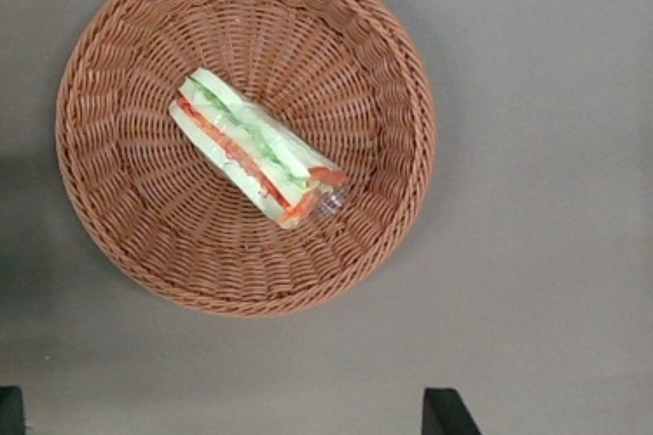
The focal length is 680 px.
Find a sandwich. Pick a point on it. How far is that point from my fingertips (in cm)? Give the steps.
Where the fingertips would meet: at (228, 399), depth ≈ 16.3 cm
Sandwich: at (257, 149), depth ≈ 47.9 cm
Forward = object depth - fingertip depth = 47.9 - 16.3 = 31.6 cm
Right of the fingertips ≈ -0.3 cm
Down from the fingertips ≈ -7.5 cm
Distance = √(forward² + right² + down²) = √(31.6² + (-0.3)² + (-7.5)²) = 32.5 cm
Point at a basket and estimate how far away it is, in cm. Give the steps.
Location: (133, 227)
Edge pixels: (54, 131), (435, 131)
Span in the image = 435 - 54 = 381 px
Physical span ≈ 29.3 cm
Distance from the camera = focal length × physical span / span in the image = 680 × 29.3 / 381 = 52.3 cm
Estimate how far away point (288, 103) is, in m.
0.550
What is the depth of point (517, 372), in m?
0.636
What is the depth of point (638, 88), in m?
0.561
